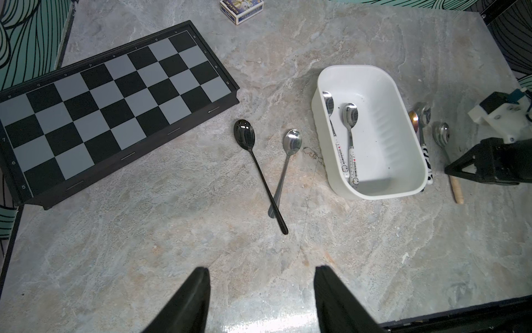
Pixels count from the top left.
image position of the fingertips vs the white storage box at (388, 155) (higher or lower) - lower
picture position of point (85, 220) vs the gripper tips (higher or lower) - higher
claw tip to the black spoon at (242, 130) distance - 27.3 cm
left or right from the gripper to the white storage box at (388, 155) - right
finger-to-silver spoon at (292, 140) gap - 27.9 cm
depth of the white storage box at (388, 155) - 37.9 cm
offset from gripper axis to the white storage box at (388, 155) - right 25.7 cm, down 6.0 cm
